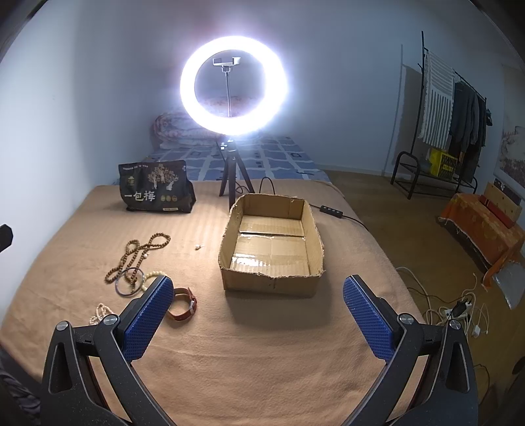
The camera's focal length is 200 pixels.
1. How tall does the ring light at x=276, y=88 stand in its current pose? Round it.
44 cm
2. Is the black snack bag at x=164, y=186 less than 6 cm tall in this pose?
no
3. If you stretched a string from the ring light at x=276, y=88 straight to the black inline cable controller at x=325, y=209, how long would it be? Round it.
36 cm
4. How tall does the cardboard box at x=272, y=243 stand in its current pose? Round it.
7 cm
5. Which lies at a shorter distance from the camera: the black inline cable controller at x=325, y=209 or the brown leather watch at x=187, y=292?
the brown leather watch
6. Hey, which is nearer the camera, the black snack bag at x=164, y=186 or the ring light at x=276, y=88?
the ring light
